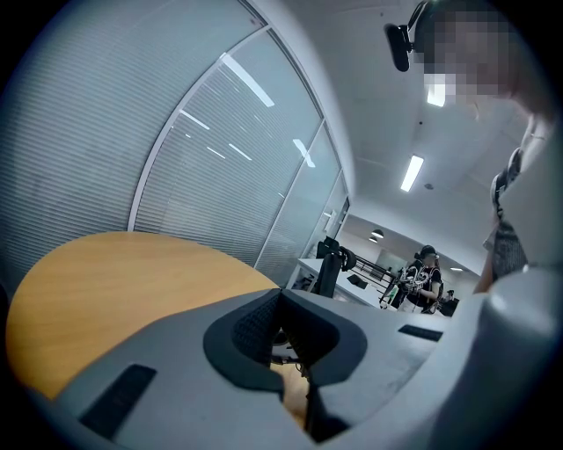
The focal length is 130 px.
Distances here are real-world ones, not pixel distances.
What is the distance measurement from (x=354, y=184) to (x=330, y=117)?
91.83 inches

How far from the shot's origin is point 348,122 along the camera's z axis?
1722 mm

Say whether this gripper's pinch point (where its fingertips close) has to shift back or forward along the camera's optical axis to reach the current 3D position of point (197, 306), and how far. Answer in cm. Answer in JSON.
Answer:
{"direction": "forward", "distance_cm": 22.8}

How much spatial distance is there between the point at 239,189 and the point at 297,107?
903 mm

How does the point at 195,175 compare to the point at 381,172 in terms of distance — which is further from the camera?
the point at 381,172

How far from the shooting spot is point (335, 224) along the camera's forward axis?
11.188 feet

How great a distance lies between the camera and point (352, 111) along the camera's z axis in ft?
5.62

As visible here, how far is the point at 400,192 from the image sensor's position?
2.96 metres

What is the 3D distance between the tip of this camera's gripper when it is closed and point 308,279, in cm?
280.3

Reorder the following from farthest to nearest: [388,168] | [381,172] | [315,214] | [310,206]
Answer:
[381,172] > [388,168] > [315,214] > [310,206]

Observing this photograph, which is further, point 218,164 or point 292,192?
point 292,192

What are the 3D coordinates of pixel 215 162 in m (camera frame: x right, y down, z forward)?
(-0.390, -0.380, 0.710)

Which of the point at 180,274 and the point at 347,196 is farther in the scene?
the point at 347,196

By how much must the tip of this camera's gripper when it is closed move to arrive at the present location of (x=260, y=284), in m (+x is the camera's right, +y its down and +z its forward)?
(-0.111, 0.253, 0.541)

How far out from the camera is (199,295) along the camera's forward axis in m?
0.38

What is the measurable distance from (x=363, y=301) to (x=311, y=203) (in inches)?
51.69

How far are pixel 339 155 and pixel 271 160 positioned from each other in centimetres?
137.5

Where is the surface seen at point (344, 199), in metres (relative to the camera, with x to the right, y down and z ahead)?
(1.526, -0.610, 2.987)

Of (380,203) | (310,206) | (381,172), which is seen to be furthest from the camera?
(380,203)

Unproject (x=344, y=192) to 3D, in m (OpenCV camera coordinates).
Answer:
(1.406, -0.737, 2.733)

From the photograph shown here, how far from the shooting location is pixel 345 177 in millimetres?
2378

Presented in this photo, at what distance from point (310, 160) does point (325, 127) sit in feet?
1.60

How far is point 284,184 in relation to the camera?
4.034 ft

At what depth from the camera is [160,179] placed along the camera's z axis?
52.1cm

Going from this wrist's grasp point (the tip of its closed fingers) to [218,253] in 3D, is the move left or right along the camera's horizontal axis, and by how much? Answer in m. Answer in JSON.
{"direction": "left", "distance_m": 0.394}

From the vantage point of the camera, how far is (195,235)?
0.79 metres

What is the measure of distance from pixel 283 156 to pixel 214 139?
0.61 m
